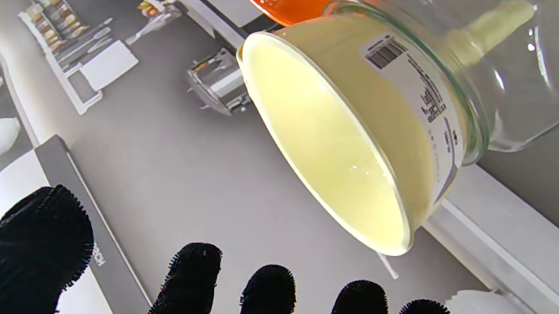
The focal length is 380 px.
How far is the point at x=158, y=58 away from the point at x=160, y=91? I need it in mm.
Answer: about 73 millimetres
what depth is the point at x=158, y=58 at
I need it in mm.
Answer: about 661 millimetres
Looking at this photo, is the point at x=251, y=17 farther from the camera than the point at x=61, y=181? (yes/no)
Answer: yes
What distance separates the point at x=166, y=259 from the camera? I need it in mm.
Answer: about 482 millimetres
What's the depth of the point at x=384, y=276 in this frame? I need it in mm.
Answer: about 454 millimetres
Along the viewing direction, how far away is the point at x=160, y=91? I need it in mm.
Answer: about 624 millimetres
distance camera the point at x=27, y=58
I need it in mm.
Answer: about 714 millimetres
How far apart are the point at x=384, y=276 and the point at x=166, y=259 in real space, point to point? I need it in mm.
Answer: about 271 millimetres
